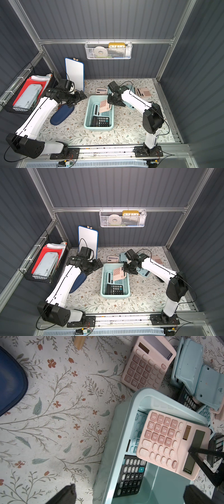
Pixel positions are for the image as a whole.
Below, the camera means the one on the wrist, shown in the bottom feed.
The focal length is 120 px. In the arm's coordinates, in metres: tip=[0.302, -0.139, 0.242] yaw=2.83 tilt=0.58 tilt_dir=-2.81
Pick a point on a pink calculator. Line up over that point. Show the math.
Pink calculator: pixel (169, 443)
Spot straight below the gripper: (86, 435)
Offset right in the picture ≈ 0.165 m
Offset up in the picture ≈ -0.013 m
Picture right, in the arm's axes = (cos(yaw), sin(yaw)) = (cos(2.83), sin(2.83)) = (-0.952, 0.307)
Picture up, in the arm's axes = (-sin(yaw), cos(yaw)) = (-0.307, -0.952)
Move = offset right · picture right + offset up · picture up = 0.165 · (-0.952, 0.307) + (-0.013) · (-0.307, -0.952) = (-0.153, 0.063) m
New position = tip + move = (0.302, -0.139) + (-0.153, 0.063) = (0.149, -0.076) m
Distance to move = √((-0.153)² + 0.063²) = 0.165 m
Lined up before moving (within 0.02 m)? 0.165 ≥ 0.02, so no
